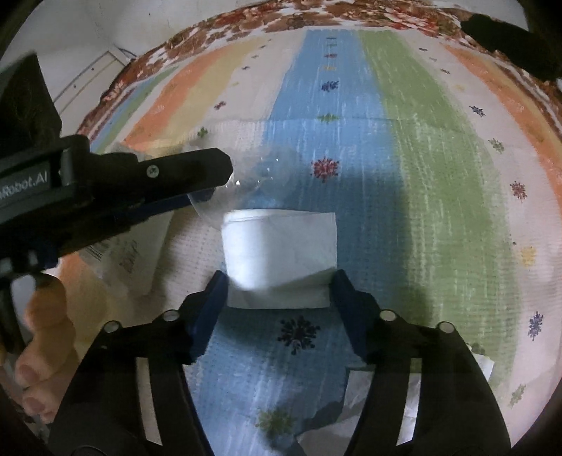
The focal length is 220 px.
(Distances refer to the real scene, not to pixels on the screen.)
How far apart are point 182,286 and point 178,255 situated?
26 millimetres

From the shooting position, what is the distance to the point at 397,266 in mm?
113

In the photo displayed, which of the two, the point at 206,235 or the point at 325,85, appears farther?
the point at 325,85

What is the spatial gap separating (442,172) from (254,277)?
157 millimetres

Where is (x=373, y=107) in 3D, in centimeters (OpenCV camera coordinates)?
(9.3, -11.2, 17.6)

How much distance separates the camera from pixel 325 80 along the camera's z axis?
0.709 ft

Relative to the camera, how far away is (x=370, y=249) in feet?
0.401

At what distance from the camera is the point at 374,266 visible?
11.7cm

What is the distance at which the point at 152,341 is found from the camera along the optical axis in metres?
0.059

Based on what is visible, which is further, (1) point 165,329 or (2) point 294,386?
(2) point 294,386

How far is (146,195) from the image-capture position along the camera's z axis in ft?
0.239

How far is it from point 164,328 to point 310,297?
0.254 feet

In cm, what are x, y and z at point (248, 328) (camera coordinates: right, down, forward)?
(-1.8, 6.3, 11.7)

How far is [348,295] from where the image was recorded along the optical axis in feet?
0.293

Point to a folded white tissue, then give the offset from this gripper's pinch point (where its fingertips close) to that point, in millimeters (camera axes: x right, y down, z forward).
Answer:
(279,261), offset (-1, -15, -15)

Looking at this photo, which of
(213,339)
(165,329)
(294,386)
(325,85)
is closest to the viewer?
(165,329)

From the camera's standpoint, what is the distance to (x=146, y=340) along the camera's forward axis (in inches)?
2.37

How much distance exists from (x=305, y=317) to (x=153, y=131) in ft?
1.114
